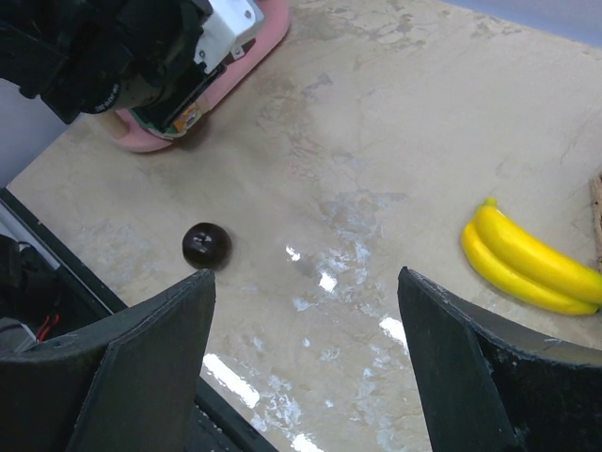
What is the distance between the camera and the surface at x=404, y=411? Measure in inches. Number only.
15.4

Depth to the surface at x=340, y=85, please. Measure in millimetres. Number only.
592

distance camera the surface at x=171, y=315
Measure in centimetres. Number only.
10.2

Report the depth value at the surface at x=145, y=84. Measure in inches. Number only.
11.3

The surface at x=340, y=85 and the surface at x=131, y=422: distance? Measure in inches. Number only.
23.2

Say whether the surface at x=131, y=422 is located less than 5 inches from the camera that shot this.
yes

